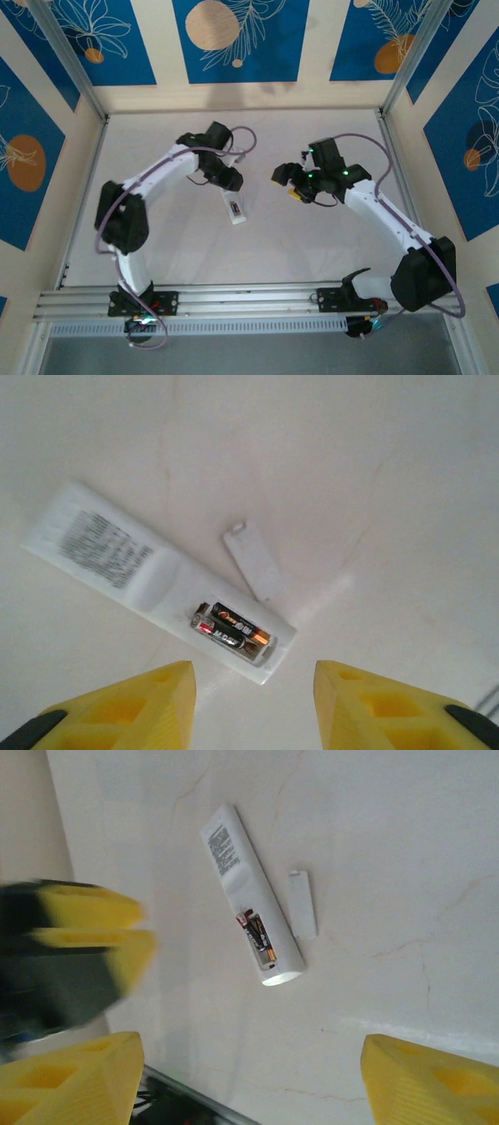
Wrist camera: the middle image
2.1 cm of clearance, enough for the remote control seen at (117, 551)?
No.
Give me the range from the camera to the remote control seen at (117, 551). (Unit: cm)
18.1 cm.
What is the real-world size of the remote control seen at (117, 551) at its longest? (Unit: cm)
17.5 cm.
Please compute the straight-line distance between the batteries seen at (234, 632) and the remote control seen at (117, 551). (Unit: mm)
91 mm.
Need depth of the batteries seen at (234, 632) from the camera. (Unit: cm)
20.9 cm.
